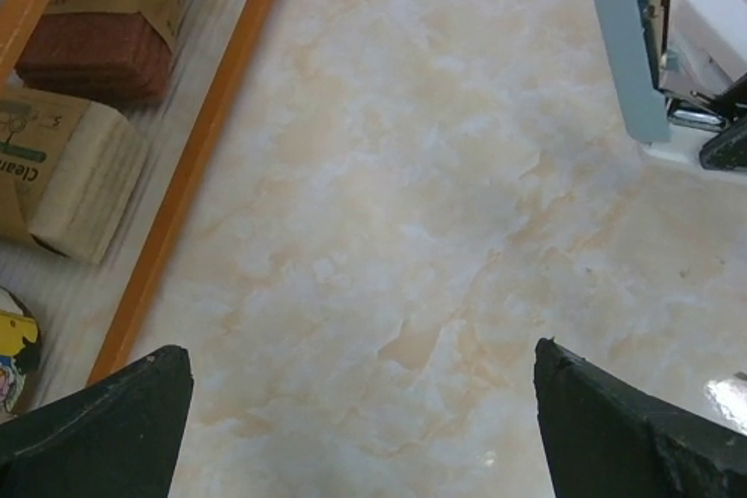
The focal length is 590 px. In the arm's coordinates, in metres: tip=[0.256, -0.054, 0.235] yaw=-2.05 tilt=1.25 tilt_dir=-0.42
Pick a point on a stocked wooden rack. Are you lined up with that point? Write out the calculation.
Stocked wooden rack: at (187, 169)
Where the gripper would land if lowered straight down: (439, 449)
Error right in the image ≈ -0.164 m
Error up in the image ≈ 0.192 m
Image right, in the arm's axes = (cos(yaw), sin(yaw)) = (cos(-2.05), sin(-2.05)) = (-0.461, -0.887)
Image up, in the arm's axes = (-sin(yaw), cos(yaw)) = (0.887, -0.461)
Move = error right × image right + error up × image up = -0.164 × (-0.461, -0.887) + 0.192 × (0.887, -0.461) = (0.246, 0.057) m
Goal = tip + move = (0.256, -0.054) + (0.246, 0.057) = (0.502, 0.003) m
Distance to move = √(0.246² + 0.057²) = 0.253 m
Lined up (within 0.02 m)? 0.253 ≥ 0.02, so no
